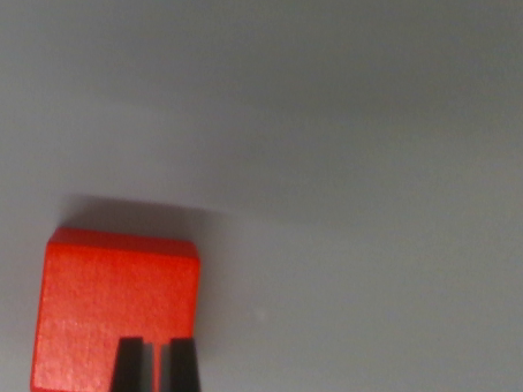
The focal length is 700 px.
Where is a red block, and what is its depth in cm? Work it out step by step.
Position in the image: (112, 287)
Edge pixels: (39, 308), (193, 325)
Size in pixels = sqrt((193 - 39)^2 + (325 - 308)^2) = 155 px
Physical size: about 4.4 cm
Depth = focal length * physical size / size in pixels = 700 * 4.4 / 155 = 19.9 cm
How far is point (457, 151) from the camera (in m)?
0.218
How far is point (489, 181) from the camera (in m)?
0.219
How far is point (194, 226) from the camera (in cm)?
21.8
